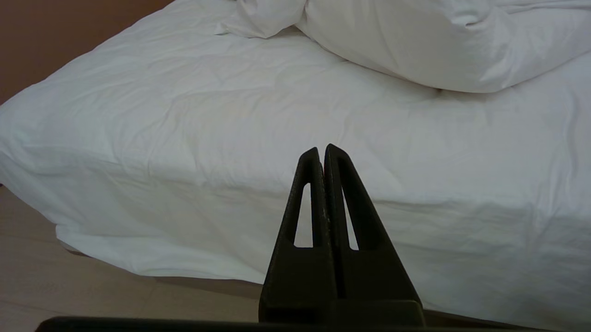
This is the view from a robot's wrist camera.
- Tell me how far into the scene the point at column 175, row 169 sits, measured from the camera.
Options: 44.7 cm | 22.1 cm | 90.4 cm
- 44.7 cm
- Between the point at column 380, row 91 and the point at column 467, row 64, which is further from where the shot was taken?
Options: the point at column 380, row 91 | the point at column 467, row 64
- the point at column 380, row 91
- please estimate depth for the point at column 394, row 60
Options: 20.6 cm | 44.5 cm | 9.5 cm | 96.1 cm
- 44.5 cm
